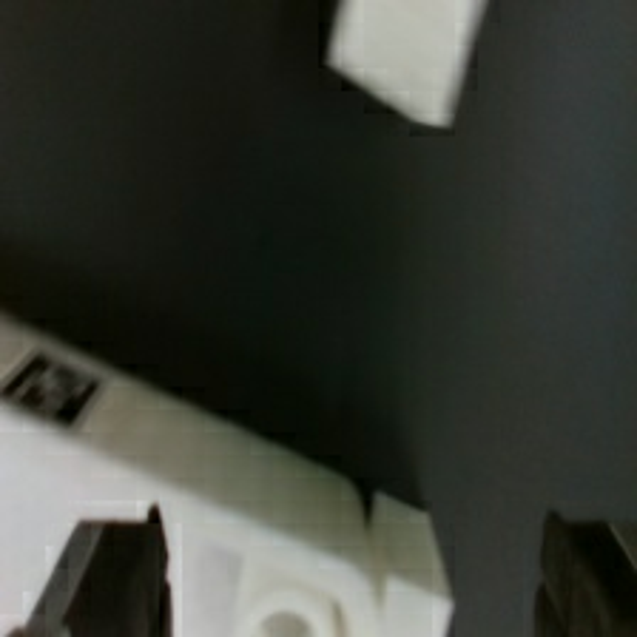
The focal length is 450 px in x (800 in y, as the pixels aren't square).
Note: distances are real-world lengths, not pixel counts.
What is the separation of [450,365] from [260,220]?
0.234ft

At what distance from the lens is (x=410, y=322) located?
0.505 feet

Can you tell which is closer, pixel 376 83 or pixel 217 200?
pixel 376 83

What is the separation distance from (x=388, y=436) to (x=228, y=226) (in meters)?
0.069

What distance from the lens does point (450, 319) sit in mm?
155

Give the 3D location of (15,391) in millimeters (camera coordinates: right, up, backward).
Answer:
(-85, -12, -125)

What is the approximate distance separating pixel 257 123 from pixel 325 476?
0.070 metres

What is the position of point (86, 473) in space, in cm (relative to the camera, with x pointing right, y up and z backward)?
(-6.4, -2.5, -12.3)

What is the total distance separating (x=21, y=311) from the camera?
14.6cm

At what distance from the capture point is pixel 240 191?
14.4 cm

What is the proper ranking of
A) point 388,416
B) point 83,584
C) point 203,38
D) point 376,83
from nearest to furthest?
point 83,584
point 376,83
point 203,38
point 388,416

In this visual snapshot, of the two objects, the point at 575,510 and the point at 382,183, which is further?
the point at 575,510

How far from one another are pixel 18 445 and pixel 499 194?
0.489 feet

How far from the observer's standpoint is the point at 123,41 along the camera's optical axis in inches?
5.36

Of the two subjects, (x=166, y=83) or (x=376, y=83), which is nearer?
(x=376, y=83)

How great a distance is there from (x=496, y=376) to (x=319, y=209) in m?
0.071

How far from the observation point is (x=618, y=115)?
14.8 centimetres

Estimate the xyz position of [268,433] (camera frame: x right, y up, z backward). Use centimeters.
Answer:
(-1.9, -2.4, -15.6)

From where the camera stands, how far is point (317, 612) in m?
0.132

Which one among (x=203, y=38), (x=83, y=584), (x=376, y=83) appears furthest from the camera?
(x=203, y=38)

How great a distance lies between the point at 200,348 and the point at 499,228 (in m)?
0.103

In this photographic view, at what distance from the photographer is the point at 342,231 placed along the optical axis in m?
0.148

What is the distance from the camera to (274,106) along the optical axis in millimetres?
141
